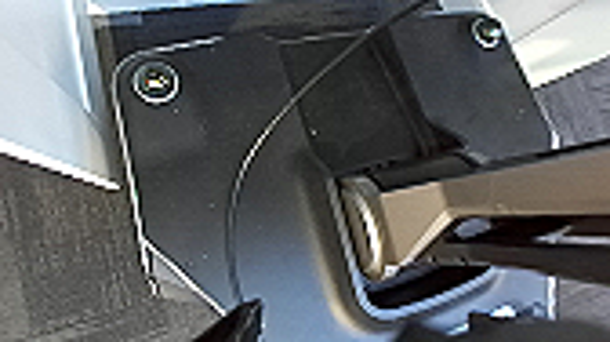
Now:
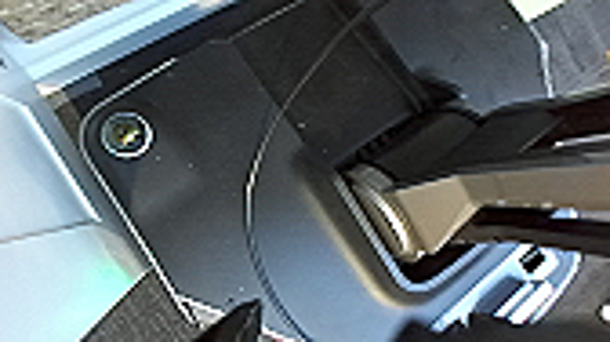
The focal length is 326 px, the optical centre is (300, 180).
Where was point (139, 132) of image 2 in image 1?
[168, 83]
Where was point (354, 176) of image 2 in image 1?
[346, 181]
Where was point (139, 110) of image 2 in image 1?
[175, 67]
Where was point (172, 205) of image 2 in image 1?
[171, 155]
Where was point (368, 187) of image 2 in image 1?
[356, 191]
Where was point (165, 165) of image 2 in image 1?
[179, 119]
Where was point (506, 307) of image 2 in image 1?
out of view
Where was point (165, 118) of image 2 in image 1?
[195, 82]
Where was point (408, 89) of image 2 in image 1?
[420, 133]
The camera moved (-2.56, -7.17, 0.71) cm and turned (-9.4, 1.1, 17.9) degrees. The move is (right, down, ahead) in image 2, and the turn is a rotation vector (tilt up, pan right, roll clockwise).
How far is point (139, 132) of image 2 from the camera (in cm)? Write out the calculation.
Same point in image 1: (168, 83)
Lens distortion: small
With the camera's turn undone = (168, 83) rotated by (9.4, -1.1, -17.9) degrees = (120, 72)
Disparity in y = 72 − 132 = -60 px
Pixels from centre = 72 − 180 = -108 px
Depth = (focal length × move down − pixels from centre × move ahead) ÷ disparity = (326 × (-7.17) − (-108) × 0.71) ÷ (-60) = (-2337.42 − (-76.68)) ÷ (-60) = -2260.74 ÷ (-60) = 37.7 cm
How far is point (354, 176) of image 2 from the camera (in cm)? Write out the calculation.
Same point in image 1: (346, 181)
Lens distortion: small
With the camera's turn undone = (346, 181) rotated by (9.4, -1.1, -17.9) degrees = (330, 114)
Disparity in y = 114 − 176 = -62 px
Pixels from centre = 114 − 180 = -66 px
Depth = (focal length × move down − pixels from centre × move ahead) ÷ disparity = (326 × (-7.17) − (-66) × 0.71) ÷ (-62) = (-2337.42 − (-46.86)) ÷ (-62) = -2290.56 ÷ (-62) = 36.9 cm
